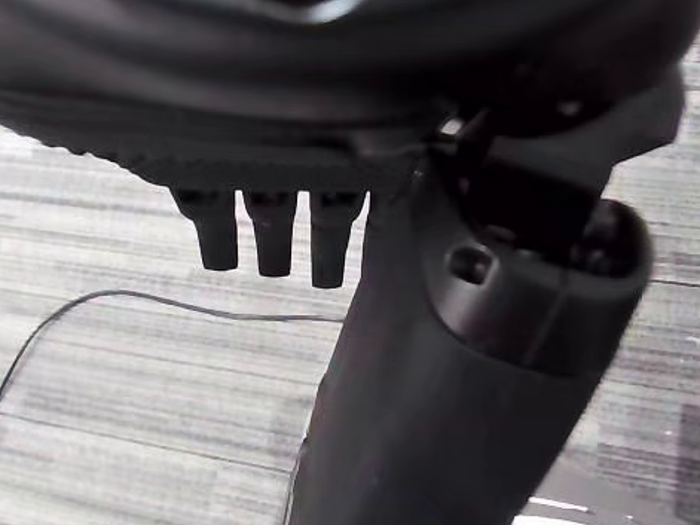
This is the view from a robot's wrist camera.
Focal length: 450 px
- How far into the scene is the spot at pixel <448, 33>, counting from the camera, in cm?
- 4.9 centimetres
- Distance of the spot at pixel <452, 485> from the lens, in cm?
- 7.9 centimetres
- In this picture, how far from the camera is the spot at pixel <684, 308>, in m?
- 0.561 metres
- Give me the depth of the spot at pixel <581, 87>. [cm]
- 5.6 centimetres
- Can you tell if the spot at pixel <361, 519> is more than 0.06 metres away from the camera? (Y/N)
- Y
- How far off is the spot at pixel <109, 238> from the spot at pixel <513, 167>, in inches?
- 28.6 inches
